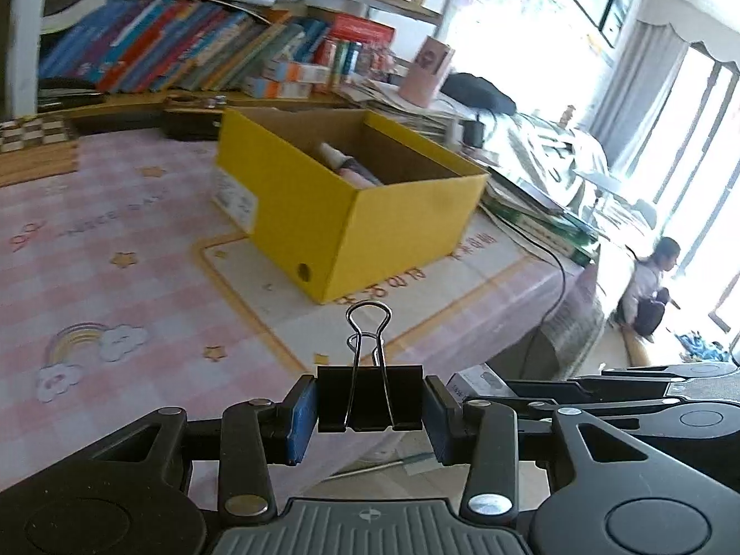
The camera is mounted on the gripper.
Euclidean the person @ (653,290)–the black binder clip @ (368,402)	261.9 cm
front-most of the person, the black binder clip	the black binder clip
the open yellow cardboard box measured width	30.8 cm
sensor-to-open yellow cardboard box distance	33.7 cm
the pink checked cloth depth estimate	32.3 cm
